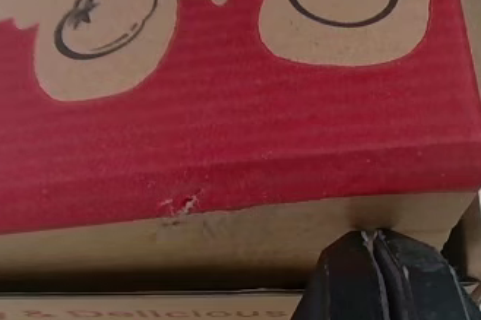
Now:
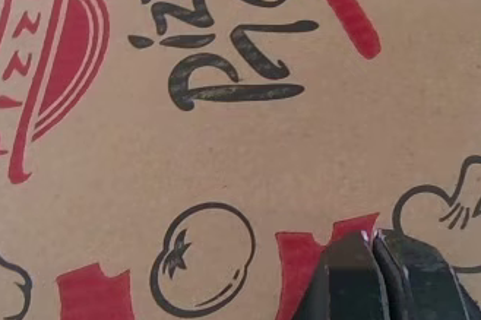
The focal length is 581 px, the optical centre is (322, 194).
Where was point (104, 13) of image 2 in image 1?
out of view
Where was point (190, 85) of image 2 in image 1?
out of view
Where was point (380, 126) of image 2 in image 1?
out of view
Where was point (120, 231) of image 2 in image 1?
out of view
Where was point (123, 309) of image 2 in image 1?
[26, 52]
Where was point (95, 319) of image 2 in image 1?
out of view
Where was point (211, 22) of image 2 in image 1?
out of view
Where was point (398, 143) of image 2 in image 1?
out of view
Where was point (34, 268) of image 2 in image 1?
out of view
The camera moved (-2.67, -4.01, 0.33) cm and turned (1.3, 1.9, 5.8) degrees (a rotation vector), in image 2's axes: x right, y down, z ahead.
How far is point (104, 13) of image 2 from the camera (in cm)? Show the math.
In image 1: out of view, so can't triangulate
Estimated depth ≈ 14.9 cm
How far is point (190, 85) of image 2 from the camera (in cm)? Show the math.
In image 1: out of view, so can't triangulate
Estimated depth ≈ 13.1 cm
